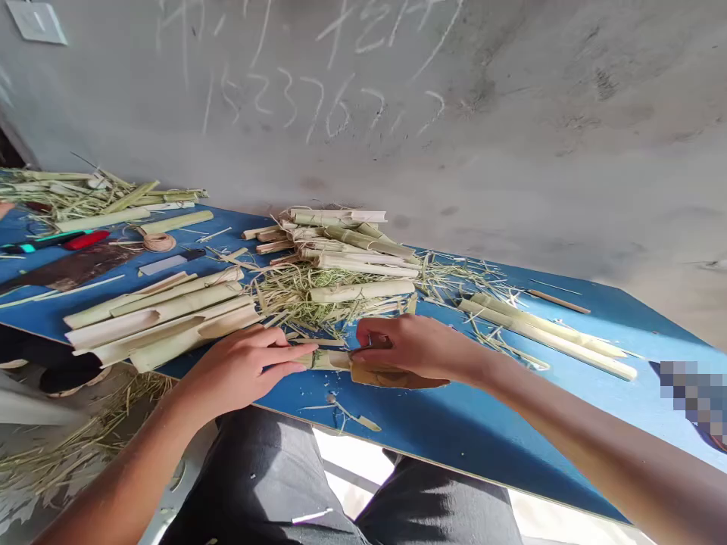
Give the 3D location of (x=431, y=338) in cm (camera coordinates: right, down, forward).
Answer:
(6.4, 8.7, 26.3)

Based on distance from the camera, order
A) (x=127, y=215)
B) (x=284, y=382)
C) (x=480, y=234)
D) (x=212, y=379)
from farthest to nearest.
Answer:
(x=480, y=234)
(x=127, y=215)
(x=284, y=382)
(x=212, y=379)

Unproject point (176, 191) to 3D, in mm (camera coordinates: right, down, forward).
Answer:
(-553, -326, 605)

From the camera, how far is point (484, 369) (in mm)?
251

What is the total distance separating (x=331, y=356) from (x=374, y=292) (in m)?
0.19

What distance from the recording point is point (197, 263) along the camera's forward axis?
40.9 centimetres

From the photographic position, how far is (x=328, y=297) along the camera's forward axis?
1.312ft

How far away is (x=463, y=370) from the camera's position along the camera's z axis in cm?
25.3

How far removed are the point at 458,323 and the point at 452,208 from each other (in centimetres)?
41.8

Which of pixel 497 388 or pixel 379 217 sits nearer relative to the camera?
pixel 497 388

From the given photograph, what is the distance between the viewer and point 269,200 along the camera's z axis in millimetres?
671

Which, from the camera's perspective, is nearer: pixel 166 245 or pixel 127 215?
pixel 166 245

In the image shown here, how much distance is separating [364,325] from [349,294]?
0.12 m

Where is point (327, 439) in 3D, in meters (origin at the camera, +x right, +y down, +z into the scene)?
(-0.075, 0.462, 0.493)

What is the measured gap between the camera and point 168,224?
0.48 metres

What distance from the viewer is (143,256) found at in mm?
381

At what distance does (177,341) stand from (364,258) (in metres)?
0.39

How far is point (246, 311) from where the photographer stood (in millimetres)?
336

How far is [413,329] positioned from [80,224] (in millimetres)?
717

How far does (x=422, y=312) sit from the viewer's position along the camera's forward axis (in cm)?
48.7

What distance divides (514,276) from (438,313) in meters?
0.35

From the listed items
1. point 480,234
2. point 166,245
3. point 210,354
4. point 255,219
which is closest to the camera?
point 210,354

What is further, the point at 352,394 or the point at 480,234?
the point at 480,234
